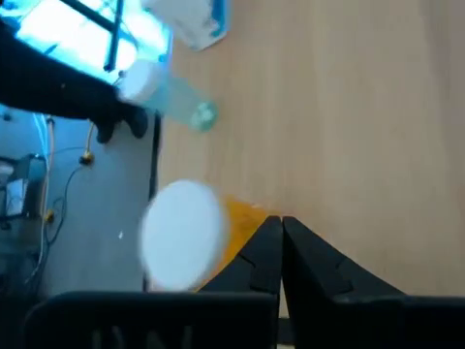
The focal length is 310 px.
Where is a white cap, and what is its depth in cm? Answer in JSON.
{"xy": [140, 81], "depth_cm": 18.9}
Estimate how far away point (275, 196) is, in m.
0.18
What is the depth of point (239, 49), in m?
0.23
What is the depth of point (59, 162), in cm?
263.4
